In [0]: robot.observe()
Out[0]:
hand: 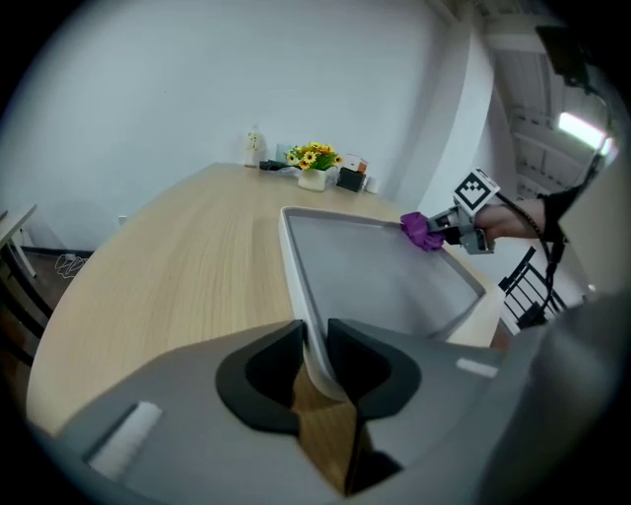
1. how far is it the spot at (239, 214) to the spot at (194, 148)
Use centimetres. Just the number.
72.1
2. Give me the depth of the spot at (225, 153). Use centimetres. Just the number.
61.7
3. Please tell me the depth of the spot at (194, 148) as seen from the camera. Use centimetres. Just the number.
54.1
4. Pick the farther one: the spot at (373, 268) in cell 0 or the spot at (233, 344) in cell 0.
spot at (373, 268) in cell 0
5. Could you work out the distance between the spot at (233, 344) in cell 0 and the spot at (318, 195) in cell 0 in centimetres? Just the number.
47.6
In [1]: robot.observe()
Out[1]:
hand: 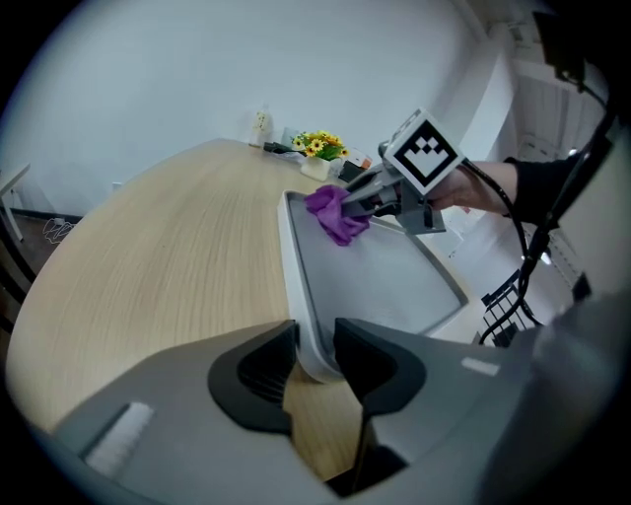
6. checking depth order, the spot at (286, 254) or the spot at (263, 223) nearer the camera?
spot at (286, 254)
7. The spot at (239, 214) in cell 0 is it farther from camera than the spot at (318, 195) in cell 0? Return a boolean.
False
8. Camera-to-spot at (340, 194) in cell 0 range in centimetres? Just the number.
58.4
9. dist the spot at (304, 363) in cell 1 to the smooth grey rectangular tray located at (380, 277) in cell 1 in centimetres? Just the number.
12.1
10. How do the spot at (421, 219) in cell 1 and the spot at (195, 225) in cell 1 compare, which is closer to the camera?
spot at (195, 225) in cell 1
